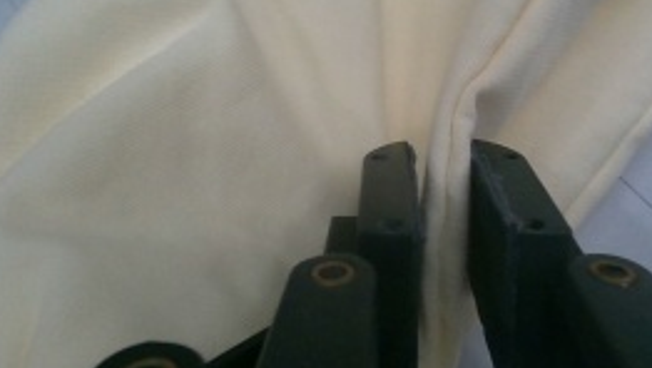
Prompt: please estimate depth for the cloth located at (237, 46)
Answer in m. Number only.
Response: 0.132

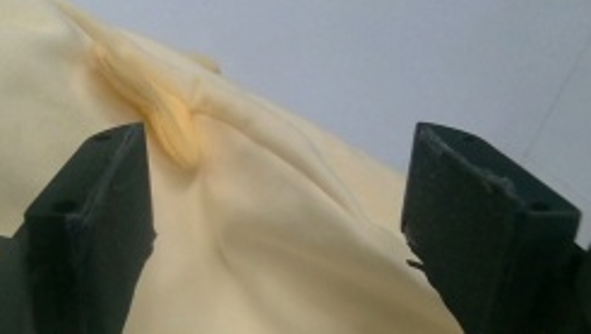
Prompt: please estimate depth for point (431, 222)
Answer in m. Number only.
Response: 0.107

